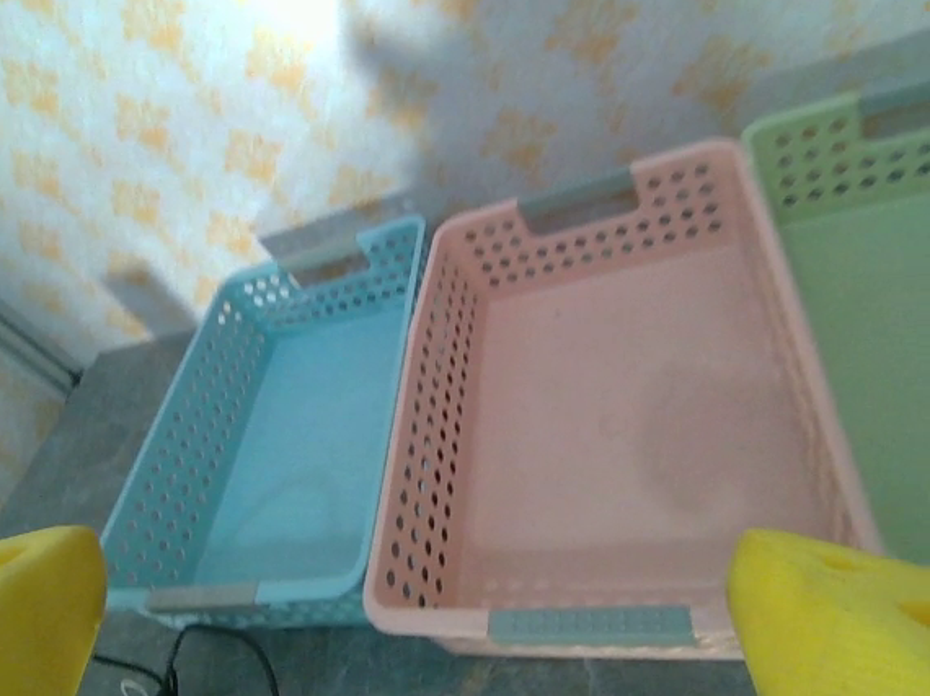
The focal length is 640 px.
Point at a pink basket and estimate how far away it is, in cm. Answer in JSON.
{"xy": [615, 406], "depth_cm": 39.9}
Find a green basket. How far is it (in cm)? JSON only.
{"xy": [844, 185], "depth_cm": 40.7}
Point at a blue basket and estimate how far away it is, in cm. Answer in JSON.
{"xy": [239, 527], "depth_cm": 47.8}
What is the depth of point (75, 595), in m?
0.087
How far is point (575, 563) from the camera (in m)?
0.346
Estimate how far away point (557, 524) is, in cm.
36.6
